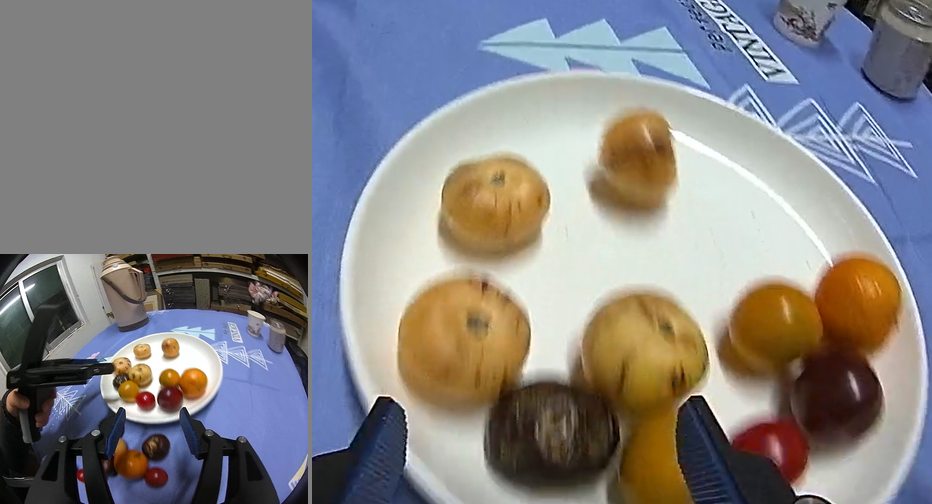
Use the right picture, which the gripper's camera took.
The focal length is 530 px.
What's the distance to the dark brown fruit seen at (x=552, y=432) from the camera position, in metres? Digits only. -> 0.158
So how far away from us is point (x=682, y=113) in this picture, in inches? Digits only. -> 11.5
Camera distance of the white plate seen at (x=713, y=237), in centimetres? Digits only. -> 26.5
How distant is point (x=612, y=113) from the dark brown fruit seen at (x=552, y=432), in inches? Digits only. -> 7.2
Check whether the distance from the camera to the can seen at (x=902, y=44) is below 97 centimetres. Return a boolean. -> True
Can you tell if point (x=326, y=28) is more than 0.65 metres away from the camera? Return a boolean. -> False
